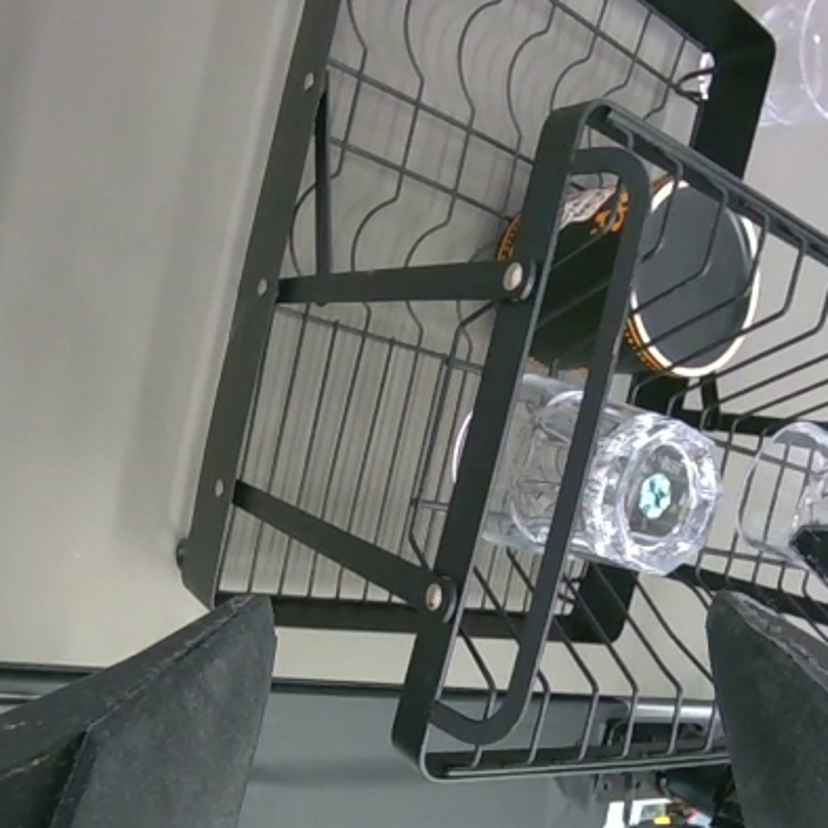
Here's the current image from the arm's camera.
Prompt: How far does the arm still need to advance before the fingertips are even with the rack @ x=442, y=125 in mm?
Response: 376

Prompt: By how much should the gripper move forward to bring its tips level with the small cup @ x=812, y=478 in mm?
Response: 155

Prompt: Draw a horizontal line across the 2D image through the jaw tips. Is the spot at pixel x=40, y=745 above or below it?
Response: below

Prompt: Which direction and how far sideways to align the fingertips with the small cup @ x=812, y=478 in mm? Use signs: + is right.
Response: +138

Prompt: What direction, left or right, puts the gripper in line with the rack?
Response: left

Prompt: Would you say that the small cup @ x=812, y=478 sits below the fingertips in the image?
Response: no

